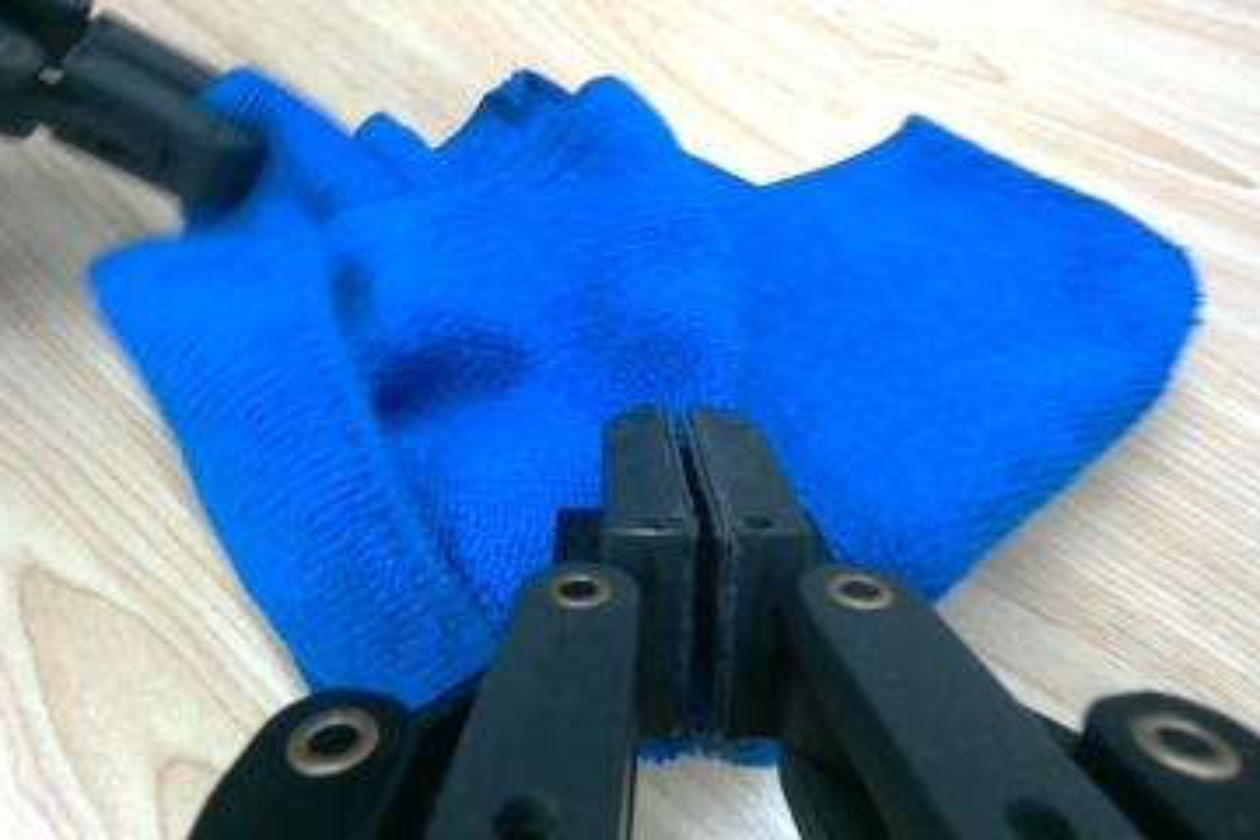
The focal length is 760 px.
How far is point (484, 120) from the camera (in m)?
0.221
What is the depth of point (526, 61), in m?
0.248
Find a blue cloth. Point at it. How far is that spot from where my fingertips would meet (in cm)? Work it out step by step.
Where the fingertips would meet: pixel (670, 477), depth ≈ 11.2 cm
Blue cloth: pixel (393, 327), depth ≈ 16.2 cm
Forward = object depth - fingertip depth = 16.2 - 11.2 = 5.0 cm
Right of the fingertips ≈ -5.5 cm
Down from the fingertips ≈ -2.8 cm
Straight-line distance = sqrt(forward^2 + right^2 + down^2) = sqrt(5.0^2 + (-5.5)^2 + (-2.8)^2) = 7.9 cm
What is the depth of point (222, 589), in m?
0.156
